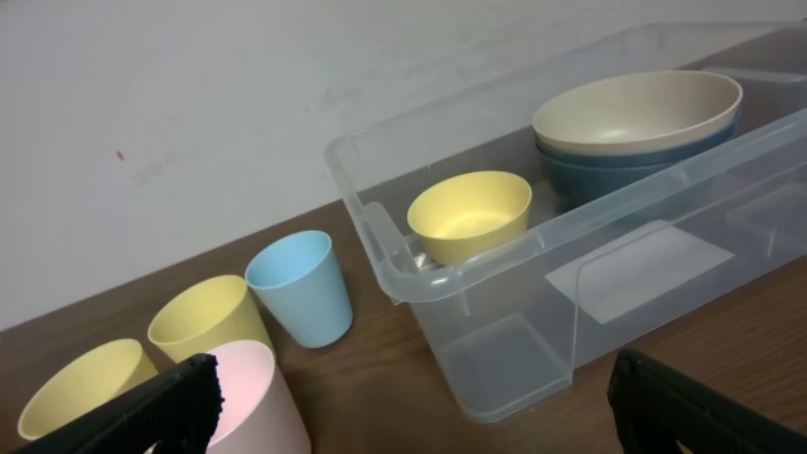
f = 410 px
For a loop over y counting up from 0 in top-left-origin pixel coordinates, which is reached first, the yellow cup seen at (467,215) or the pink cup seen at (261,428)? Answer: The yellow cup
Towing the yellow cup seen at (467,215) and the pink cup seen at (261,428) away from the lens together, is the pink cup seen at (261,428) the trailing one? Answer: Yes
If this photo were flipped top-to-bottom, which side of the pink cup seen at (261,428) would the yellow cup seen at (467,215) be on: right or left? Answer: Right
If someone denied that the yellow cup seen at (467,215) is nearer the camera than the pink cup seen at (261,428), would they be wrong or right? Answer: Right
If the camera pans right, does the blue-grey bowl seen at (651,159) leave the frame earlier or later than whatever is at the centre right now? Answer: Later
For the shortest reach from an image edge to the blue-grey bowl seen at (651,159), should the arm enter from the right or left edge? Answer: Right
